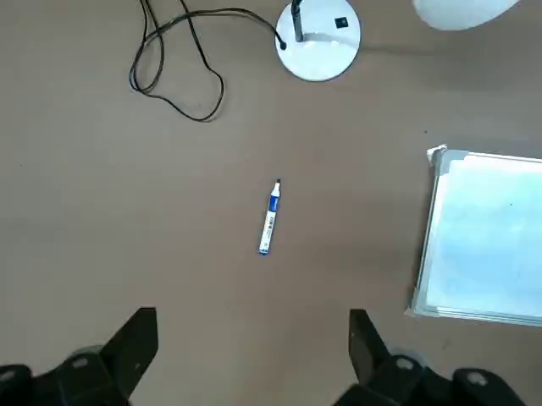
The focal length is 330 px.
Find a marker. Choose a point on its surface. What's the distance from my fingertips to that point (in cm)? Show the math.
Where the fingertips would meet: at (255, 314), depth ≈ 15.6 cm
Marker: at (275, 194), depth ≈ 57.3 cm
Forward = object depth - fingertip depth = 57.3 - 15.6 = 41.7 cm
Right of the fingertips ≈ 1.4 cm
Down from the fingertips ≈ -7.4 cm
Straight-line distance = √(forward² + right² + down²) = √(41.7² + 1.4² + (-7.4)²) = 42.4 cm
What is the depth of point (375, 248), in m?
0.59
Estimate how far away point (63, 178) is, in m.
0.59
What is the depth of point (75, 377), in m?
0.09
